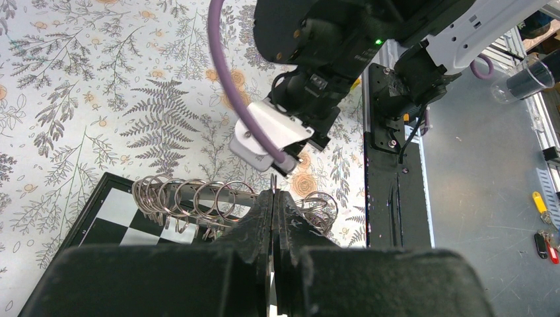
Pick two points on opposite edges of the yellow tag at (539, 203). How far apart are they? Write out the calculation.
Real span ≈ 4.3 cm
Edges: (534, 192), (543, 211)
Span in pixels = sqrt((543 - 534)^2 + (211 - 192)^2) = 21 px
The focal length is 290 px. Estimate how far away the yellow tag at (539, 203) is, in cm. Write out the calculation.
Distance = focal length * real span / span in pixels = 290 * 4.3 / 21 = 59.4 cm
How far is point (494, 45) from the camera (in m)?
0.805
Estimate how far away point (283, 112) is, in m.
0.276
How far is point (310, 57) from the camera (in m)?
0.214
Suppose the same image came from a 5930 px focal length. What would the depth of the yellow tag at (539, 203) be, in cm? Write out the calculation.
Distance = focal length * real span / span in pixels = 5930 * 4.3 / 21 = 1214.2 cm
